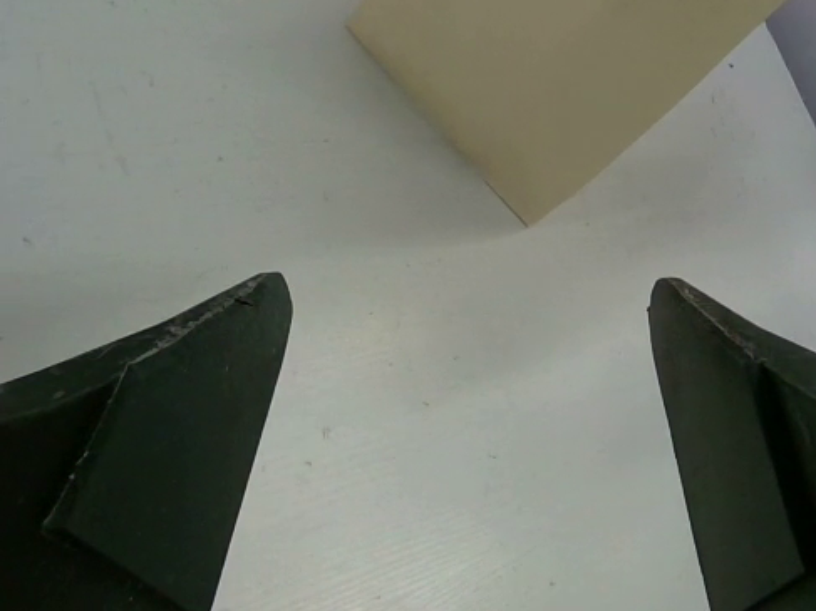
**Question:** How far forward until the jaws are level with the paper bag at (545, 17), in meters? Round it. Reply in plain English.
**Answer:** In the pointing direction, the distance still to close between the jaws and the paper bag at (545, 17) is 0.24 m.

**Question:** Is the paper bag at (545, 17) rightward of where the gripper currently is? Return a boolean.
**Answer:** true

